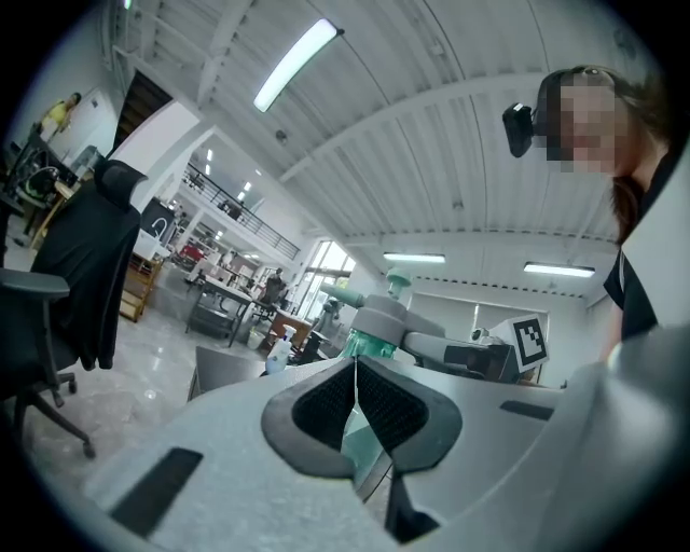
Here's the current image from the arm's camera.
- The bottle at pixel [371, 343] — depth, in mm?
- The bottle at pixel [371, 343] sits about 196 mm away.
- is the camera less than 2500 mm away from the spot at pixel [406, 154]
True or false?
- true
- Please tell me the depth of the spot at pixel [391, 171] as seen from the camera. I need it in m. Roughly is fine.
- I'd estimate 1.86 m.
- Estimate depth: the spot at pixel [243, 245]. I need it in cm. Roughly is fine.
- About 457 cm.
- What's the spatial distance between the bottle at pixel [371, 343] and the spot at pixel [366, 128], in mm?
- About 1949 mm, straight-line.
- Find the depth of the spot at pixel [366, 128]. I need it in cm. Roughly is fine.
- The spot at pixel [366, 128] sits about 132 cm away.
